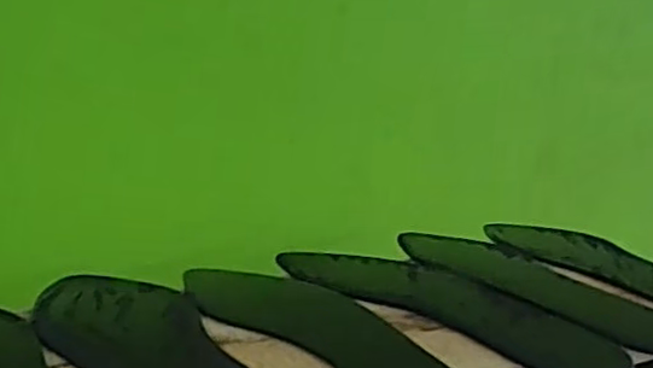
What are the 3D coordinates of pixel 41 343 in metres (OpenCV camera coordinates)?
(-0.129, 0.072, 0.356)

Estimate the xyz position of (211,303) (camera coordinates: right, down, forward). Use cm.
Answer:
(-6.1, 6.4, 41.5)

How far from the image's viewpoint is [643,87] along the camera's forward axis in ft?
2.578

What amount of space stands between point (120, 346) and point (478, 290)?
0.660 feet

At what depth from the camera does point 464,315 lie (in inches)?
15.89

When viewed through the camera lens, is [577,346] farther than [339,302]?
No

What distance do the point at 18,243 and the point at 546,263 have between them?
367 millimetres

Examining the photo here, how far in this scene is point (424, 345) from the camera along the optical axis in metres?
0.368

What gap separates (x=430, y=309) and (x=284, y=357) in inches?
3.80

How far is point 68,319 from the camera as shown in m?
0.385

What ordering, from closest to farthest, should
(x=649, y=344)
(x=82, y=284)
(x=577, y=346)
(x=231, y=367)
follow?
(x=231, y=367) → (x=577, y=346) → (x=649, y=344) → (x=82, y=284)

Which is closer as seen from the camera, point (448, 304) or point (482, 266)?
point (448, 304)

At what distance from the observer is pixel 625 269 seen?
48.7 cm

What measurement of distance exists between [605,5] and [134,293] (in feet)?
1.794

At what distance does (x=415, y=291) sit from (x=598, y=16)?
1.454ft

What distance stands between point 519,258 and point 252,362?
0.232 meters

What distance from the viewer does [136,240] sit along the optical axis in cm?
61.4

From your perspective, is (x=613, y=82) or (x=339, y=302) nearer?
(x=339, y=302)

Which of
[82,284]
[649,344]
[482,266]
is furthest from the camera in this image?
[482,266]

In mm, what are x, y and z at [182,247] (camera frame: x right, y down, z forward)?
(-117, 52, 640)

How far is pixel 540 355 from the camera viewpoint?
36.4 cm

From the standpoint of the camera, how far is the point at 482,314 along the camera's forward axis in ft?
1.332

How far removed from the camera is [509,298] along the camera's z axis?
1.403ft
